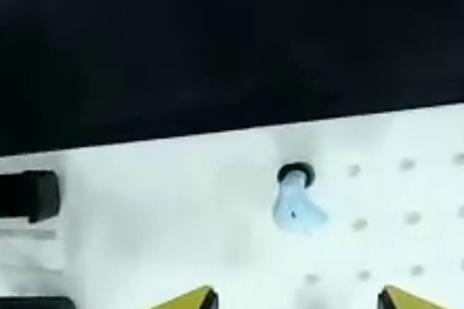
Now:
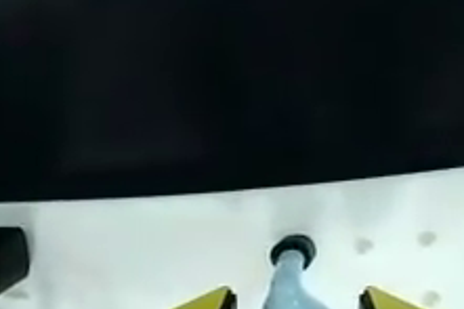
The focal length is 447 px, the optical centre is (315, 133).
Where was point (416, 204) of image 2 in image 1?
[397, 137]
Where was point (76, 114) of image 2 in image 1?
[106, 71]
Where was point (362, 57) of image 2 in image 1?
[351, 18]
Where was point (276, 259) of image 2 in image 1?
[281, 178]
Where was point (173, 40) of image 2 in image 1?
[193, 7]
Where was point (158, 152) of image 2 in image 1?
[179, 100]
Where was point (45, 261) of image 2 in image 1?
[74, 200]
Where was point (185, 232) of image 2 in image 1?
[203, 165]
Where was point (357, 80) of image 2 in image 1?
[348, 36]
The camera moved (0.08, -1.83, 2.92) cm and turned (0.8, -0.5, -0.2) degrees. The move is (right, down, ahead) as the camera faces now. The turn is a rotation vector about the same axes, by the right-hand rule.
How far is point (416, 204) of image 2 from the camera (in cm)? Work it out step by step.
In image 1: (397, 137)
Lens distortion: small
Without the rotation = (397, 137) rotated by (-0.8, 0.5, 0.2) degrees = (401, 144)
Disparity in y = 144 − 204 = -60 px
Pixels from centre = 144 − 133 = 11 px
Depth = (focal length × move down − pixels from centre × move ahead) / disparity = (447 × (-1.83) − 11 × 2.92) / (-60) = (-818.01 − 32.12) / (-60) = -850.13 / (-60) = 14.2 cm
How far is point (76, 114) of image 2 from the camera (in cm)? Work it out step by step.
In image 1: (106, 71)
Lens distortion: too large to triangulate
Estimated depth ≈ 15.9 cm
